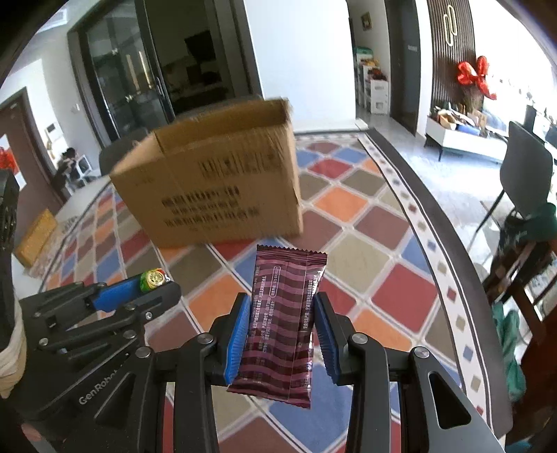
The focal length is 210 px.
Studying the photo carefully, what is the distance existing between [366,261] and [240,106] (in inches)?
11.07

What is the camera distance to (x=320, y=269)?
13.0cm

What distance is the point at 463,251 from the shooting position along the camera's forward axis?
218 millimetres

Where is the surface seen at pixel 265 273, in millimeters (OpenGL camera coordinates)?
(-10, -20, -129)

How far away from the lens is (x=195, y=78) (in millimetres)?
2545

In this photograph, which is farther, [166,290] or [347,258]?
[347,258]

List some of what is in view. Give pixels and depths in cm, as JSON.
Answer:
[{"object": "table", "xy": [352, 222], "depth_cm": 28.6}, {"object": "lollipop", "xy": [152, 278], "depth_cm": 13.0}, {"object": "maroon striped snack bar packet", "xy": [284, 323], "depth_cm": 11.1}]

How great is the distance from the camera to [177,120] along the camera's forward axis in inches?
25.23

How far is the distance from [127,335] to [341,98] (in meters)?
1.502

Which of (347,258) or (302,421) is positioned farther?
(347,258)

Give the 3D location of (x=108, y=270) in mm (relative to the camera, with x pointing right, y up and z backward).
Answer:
(-318, -56, -296)

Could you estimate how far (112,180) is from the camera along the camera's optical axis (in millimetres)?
200

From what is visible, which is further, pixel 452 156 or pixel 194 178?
pixel 452 156

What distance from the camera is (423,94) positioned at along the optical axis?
1609mm

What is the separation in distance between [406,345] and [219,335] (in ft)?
0.602

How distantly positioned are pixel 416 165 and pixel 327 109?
3.604 ft

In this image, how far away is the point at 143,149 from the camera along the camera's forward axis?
267 millimetres

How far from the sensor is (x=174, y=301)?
0.138m
